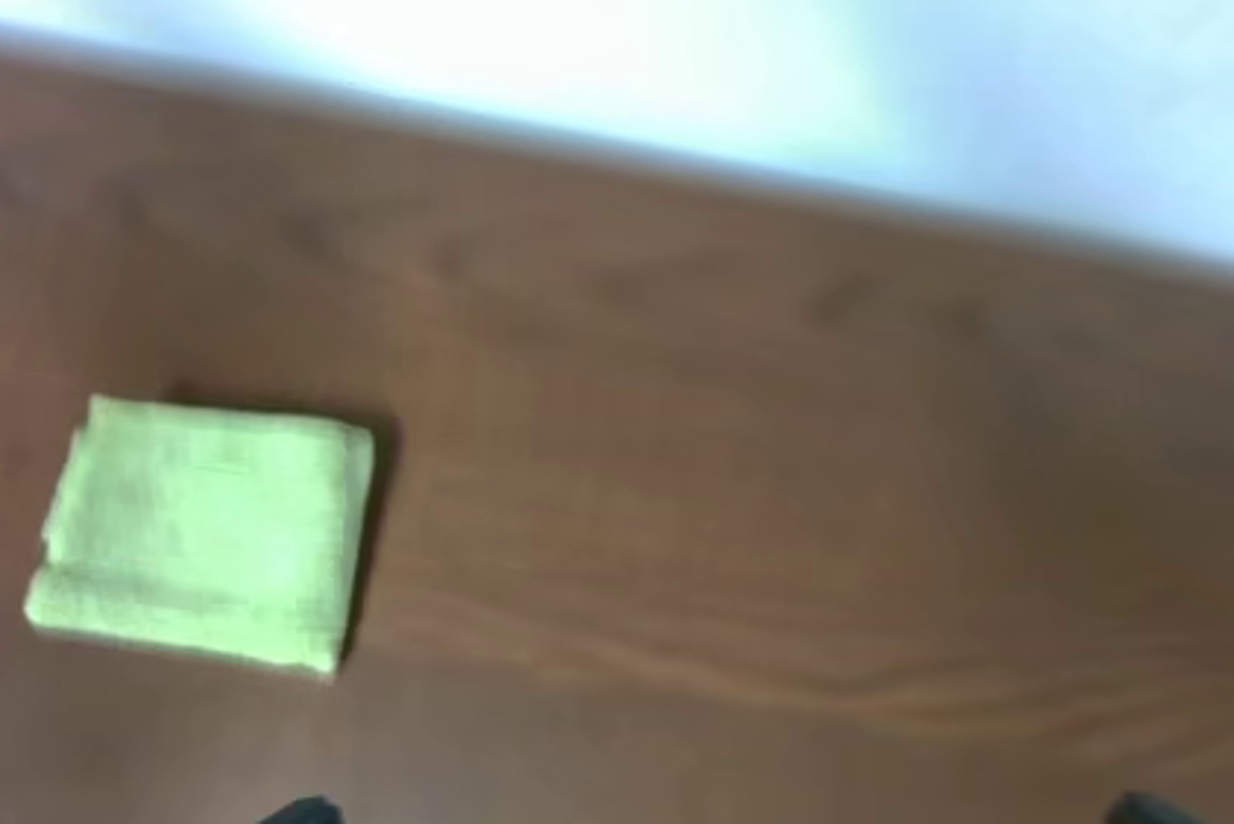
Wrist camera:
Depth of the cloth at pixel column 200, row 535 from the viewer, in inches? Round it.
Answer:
19
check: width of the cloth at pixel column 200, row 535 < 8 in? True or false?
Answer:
True.
